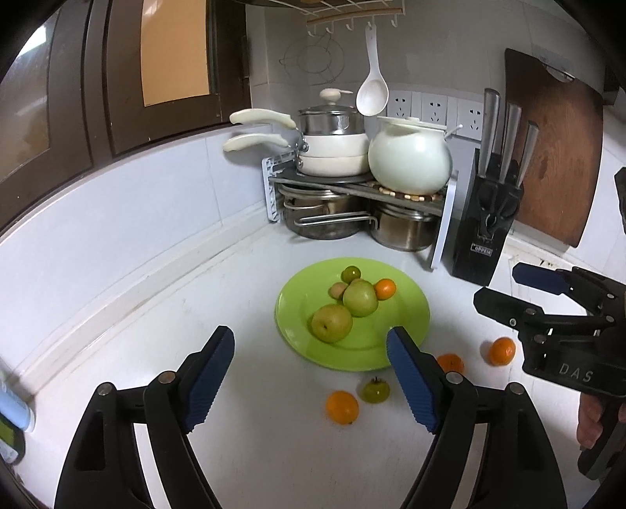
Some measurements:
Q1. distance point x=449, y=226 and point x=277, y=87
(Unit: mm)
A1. About 537mm.

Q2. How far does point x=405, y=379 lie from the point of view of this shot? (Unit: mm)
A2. About 85mm.

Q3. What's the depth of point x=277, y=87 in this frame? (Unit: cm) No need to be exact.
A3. About 45cm.

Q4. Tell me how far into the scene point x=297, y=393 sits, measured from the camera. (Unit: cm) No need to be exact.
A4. About 25cm.

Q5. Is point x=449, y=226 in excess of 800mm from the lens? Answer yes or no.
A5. No.

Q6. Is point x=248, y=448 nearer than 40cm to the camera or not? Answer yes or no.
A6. Yes.

